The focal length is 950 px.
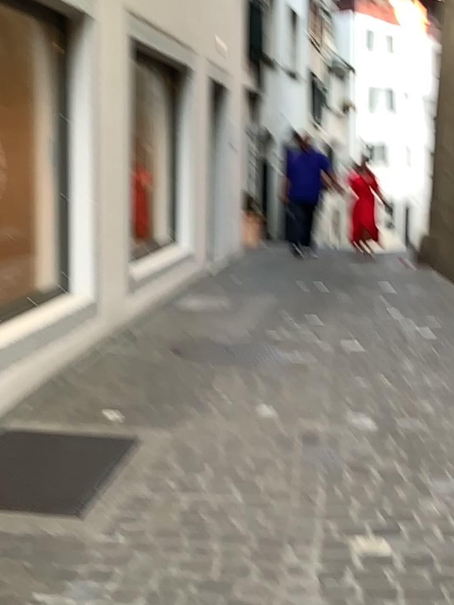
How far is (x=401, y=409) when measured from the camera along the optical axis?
4435 mm

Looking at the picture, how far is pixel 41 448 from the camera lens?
156 inches

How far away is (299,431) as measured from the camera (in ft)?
13.8

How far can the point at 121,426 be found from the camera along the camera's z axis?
4.25 m

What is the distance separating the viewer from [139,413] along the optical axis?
4.43m

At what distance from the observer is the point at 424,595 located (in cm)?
278

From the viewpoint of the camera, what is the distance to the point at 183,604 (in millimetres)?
2699

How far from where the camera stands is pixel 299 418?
438cm

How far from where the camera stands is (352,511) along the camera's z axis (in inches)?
134
